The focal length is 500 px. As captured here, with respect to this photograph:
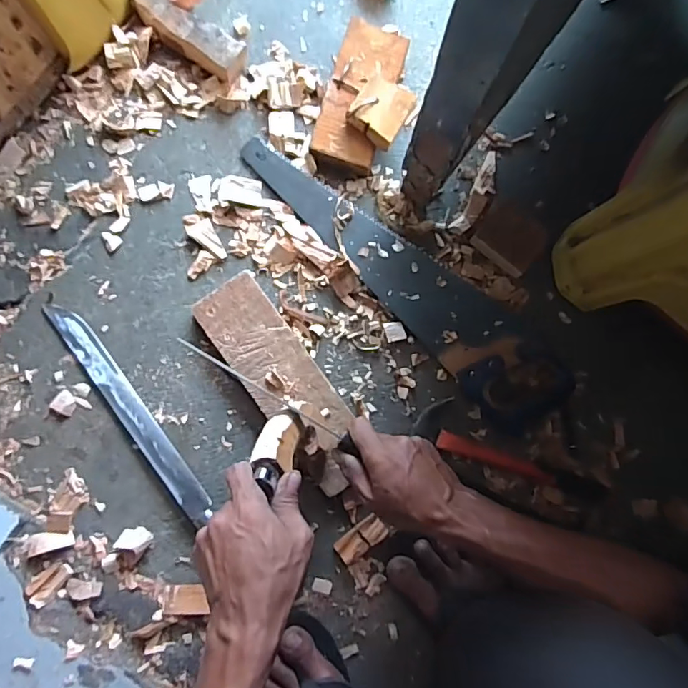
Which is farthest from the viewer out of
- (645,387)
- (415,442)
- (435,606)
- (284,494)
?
(645,387)

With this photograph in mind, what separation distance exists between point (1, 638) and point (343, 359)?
0.490m

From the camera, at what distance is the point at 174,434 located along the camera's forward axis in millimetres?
604

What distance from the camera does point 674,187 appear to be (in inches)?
18.06

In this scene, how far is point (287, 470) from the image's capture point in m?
0.451

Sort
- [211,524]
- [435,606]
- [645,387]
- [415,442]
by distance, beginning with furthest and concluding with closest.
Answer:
[645,387]
[435,606]
[415,442]
[211,524]

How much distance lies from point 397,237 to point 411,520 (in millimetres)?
330

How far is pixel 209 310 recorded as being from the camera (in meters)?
0.592

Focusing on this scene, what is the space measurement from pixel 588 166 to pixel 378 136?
0.988 ft

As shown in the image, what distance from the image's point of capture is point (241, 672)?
0.359 m

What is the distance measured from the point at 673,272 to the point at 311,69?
19.03 inches

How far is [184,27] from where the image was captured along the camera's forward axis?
0.611 metres

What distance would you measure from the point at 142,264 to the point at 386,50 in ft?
1.294

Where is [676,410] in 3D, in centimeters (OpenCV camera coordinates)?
(40.3, 8.1, 59.8)

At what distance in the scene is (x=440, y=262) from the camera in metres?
0.624

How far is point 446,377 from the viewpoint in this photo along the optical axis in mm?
614

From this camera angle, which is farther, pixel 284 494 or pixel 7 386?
pixel 7 386

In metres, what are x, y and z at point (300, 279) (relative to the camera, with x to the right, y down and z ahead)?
(-0.053, -0.079, 0.622)

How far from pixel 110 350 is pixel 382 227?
0.358 m

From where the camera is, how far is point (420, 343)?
24.38 inches

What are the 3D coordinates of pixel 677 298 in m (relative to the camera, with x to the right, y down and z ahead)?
(0.330, -0.045, 0.489)

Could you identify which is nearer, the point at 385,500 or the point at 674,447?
the point at 385,500

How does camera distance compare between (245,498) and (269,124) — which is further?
(269,124)
